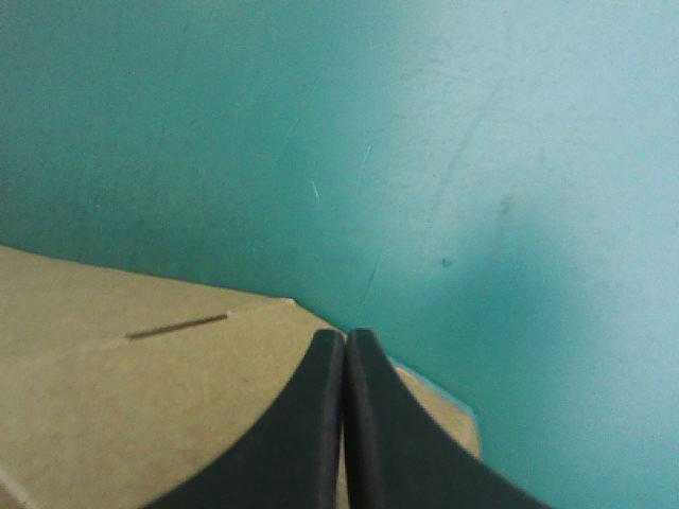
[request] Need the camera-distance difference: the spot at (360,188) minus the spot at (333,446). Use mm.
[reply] Approx. 186 mm.
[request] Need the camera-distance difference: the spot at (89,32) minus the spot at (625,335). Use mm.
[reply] Approx. 89 mm.
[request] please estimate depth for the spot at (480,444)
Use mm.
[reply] Approx. 246 mm.
